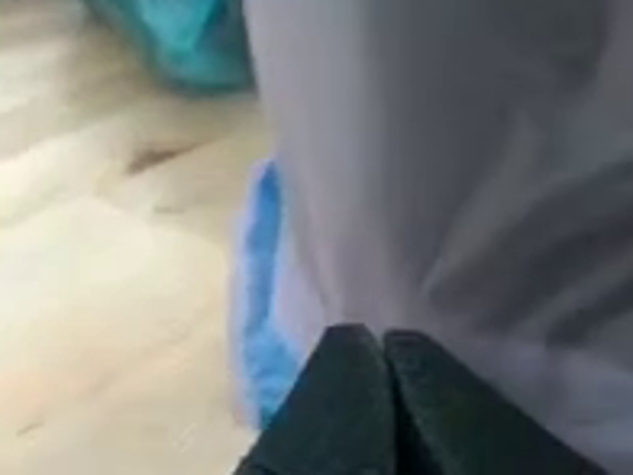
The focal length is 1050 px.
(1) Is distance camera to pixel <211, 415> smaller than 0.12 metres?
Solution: No
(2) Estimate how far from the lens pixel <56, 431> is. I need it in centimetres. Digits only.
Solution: 24.4
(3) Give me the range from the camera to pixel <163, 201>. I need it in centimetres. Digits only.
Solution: 34.9
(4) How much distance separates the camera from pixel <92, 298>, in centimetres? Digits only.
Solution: 29.5
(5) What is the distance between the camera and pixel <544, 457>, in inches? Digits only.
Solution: 3.0
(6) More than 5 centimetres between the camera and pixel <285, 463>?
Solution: Yes
